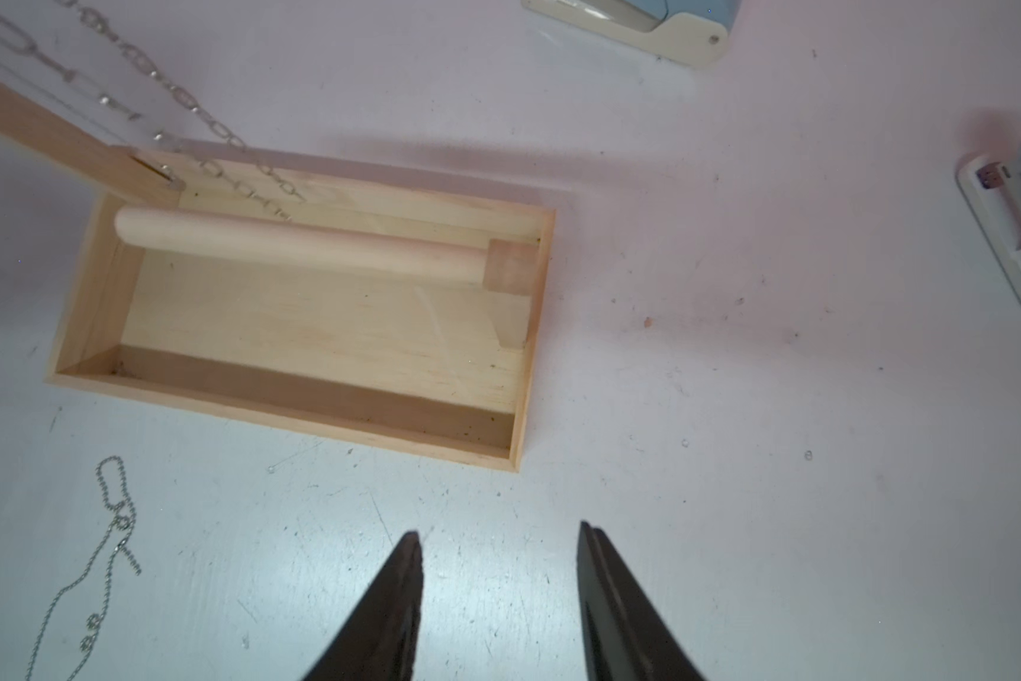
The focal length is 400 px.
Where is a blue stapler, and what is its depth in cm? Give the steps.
Pixel: (669, 13)
Edges: (556, 18), (735, 18)
Span in the image = 735 − 556 = 179 px
Real span ≈ 12.3 cm
Depth = focal length × real span / span in the image = 400 × 12.3 / 179 = 27.5 cm
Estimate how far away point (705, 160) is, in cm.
28.3
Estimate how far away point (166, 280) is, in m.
0.293
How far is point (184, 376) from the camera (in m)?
0.282
